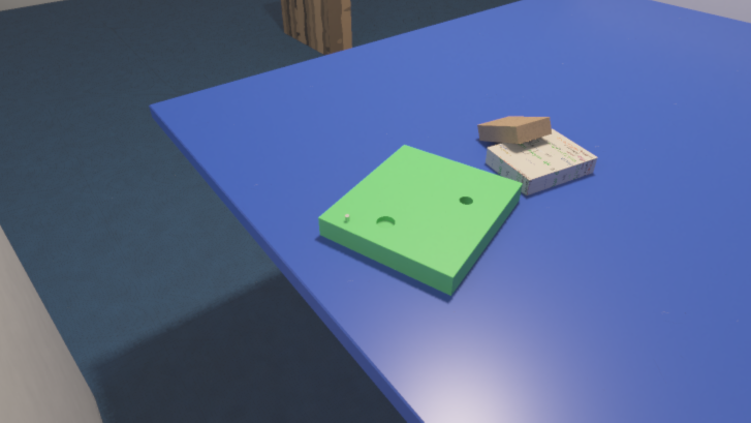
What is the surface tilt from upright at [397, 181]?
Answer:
90 degrees
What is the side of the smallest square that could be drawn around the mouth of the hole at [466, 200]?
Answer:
0.7 inches
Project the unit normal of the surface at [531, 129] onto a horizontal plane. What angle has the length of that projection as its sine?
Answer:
65 degrees
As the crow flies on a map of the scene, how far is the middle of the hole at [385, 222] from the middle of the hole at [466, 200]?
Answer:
4.7 inches
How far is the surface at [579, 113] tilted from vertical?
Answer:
90 degrees
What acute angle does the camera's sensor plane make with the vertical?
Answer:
39 degrees
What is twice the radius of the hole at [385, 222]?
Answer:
1.0 inches
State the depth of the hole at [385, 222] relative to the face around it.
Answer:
0.3 inches
